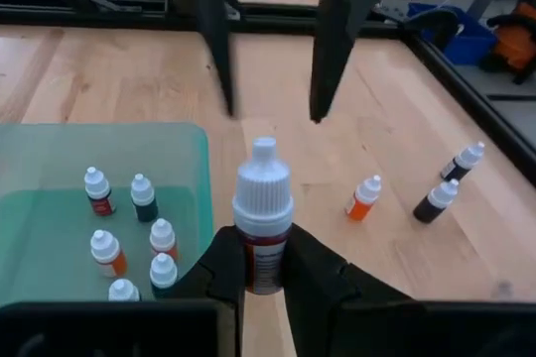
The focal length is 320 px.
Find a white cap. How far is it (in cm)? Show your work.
Location: (262, 199)
Endpoints: (236, 186), (289, 186)
Apparent size = 289 - 236 = 53 px
Physical size ≈ 1.5 cm
Distance = focal length * physical size / apparent size = 320 * 1.5 / 53 = 9.1 cm
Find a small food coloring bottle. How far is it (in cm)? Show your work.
Location: (107, 253)
Endpoints: (95, 258), (120, 248)
Apparent size = sqrt((120 - 95)^2 + (258 - 248)^2) = 27 px
Physical size ≈ 1.7 cm
Distance = focal length * physical size / apparent size = 320 * 1.7 / 27 = 20.1 cm
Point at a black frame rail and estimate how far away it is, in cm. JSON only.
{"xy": [264, 18], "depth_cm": 50.3}
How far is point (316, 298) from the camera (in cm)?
6.9
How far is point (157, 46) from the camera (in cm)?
45.7
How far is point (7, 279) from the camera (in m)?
0.228
